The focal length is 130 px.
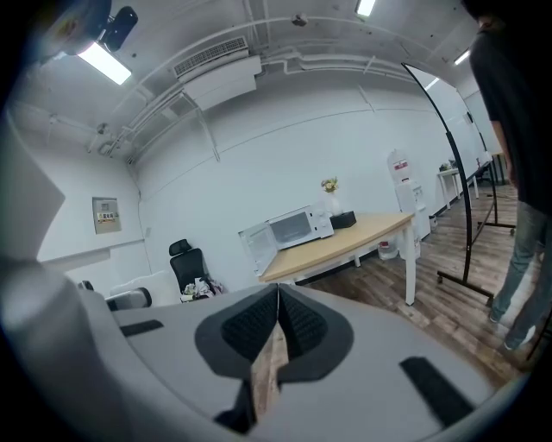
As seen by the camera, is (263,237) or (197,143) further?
(197,143)

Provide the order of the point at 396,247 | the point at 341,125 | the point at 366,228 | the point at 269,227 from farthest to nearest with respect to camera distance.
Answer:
1. the point at 341,125
2. the point at 396,247
3. the point at 269,227
4. the point at 366,228

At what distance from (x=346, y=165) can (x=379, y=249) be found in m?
1.25

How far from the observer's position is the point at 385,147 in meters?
1.55

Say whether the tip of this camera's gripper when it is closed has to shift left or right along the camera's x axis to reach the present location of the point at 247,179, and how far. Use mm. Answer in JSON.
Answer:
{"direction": "left", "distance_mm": 408}

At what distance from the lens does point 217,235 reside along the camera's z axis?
5.674ft

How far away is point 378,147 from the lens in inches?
61.55

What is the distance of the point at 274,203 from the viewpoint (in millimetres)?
1678

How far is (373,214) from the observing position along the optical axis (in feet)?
3.26

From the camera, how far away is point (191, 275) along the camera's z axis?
158.8 centimetres

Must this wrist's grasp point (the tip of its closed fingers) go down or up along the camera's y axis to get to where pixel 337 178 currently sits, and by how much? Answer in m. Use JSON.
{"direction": "up", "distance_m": 0.623}

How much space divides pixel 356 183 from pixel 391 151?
93.3 cm

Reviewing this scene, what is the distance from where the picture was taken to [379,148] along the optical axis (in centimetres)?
156.2

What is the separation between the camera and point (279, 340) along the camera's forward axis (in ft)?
3.12

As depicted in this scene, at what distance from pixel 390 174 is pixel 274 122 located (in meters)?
1.92

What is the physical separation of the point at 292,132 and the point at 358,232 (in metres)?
1.61

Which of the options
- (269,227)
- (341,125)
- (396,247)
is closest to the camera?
(269,227)

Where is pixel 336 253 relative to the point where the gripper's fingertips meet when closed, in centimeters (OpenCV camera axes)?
(30.4, 11.6, 51.8)

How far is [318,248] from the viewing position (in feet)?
2.50

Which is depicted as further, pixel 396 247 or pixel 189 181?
pixel 189 181

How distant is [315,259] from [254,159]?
5.099ft

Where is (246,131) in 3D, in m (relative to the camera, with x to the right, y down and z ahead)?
(-0.476, -1.298, 1.658)

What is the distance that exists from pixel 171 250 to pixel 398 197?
3.50 meters

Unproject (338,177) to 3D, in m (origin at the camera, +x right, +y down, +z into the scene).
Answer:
(0.808, -0.583, 1.625)

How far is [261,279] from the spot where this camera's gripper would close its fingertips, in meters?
0.59

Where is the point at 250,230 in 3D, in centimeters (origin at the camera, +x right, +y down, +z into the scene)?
(-15.4, 5.7, 69.7)
